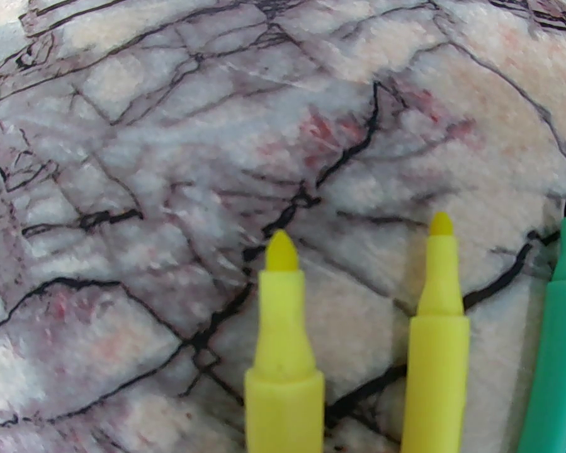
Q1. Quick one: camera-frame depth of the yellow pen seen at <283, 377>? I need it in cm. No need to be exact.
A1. 7 cm

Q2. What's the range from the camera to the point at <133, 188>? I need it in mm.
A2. 108 mm

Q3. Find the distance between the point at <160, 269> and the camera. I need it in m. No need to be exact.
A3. 0.10 m

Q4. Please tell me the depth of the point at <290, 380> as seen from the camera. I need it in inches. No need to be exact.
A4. 3 in

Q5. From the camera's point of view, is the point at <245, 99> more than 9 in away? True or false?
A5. false

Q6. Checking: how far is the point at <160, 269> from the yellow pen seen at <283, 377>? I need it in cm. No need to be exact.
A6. 5 cm

